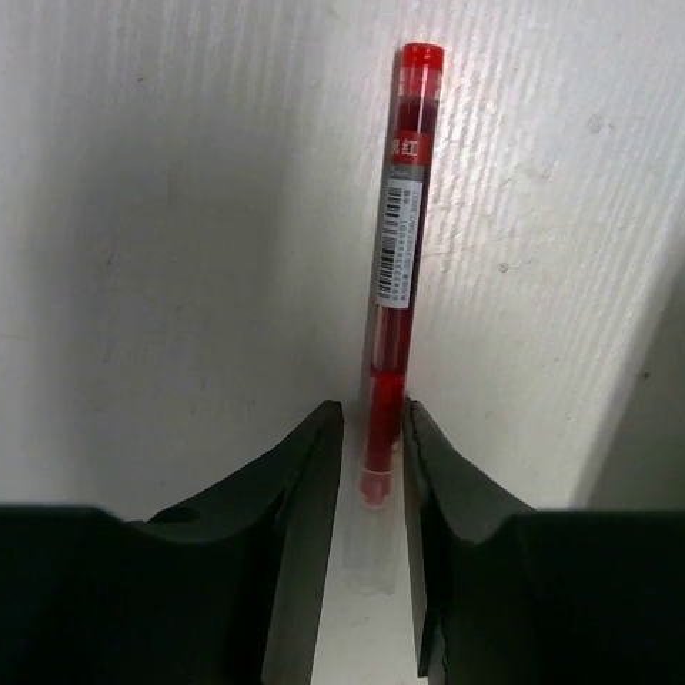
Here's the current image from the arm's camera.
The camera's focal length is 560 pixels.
How far does the thin red pen extend at its longest?
Answer: 11.5 centimetres.
